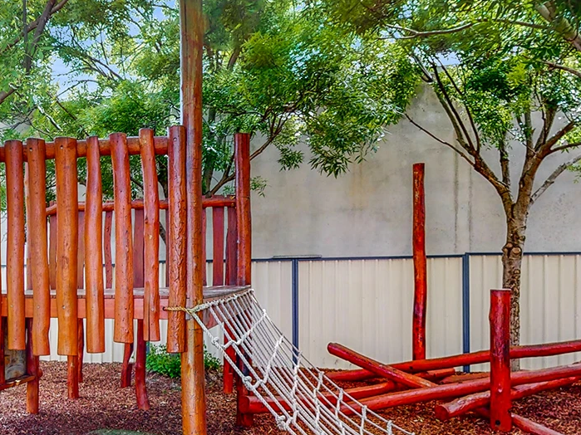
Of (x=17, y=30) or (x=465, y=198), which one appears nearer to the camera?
(x=17, y=30)

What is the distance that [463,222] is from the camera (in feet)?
27.5

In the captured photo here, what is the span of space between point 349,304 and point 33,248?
488 centimetres

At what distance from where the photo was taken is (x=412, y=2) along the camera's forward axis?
5103 millimetres

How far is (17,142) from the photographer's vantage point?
2.97 m

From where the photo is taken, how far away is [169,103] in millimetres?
5572

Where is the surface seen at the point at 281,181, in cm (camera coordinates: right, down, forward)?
(-21, -48, 830)

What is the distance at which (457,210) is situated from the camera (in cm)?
837

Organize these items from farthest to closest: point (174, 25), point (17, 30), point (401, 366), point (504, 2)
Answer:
1. point (174, 25)
2. point (401, 366)
3. point (504, 2)
4. point (17, 30)

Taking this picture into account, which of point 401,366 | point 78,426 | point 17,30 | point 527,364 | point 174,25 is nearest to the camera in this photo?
point 17,30

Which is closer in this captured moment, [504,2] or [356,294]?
[504,2]

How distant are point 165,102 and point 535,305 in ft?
15.2

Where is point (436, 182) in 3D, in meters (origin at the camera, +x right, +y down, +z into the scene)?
(1.67, -0.45, 8.35)

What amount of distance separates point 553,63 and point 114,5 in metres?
3.70

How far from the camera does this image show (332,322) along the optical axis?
740cm

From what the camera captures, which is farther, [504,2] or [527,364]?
[527,364]

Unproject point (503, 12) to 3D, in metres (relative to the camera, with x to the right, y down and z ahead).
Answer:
(1.05, -1.09, 3.60)

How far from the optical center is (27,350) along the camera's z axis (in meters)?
4.74

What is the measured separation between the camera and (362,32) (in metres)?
4.54

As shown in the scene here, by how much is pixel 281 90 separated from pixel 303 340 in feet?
10.3

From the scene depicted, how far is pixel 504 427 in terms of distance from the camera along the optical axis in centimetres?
495

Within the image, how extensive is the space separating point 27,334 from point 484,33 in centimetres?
439

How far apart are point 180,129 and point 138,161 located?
317 cm
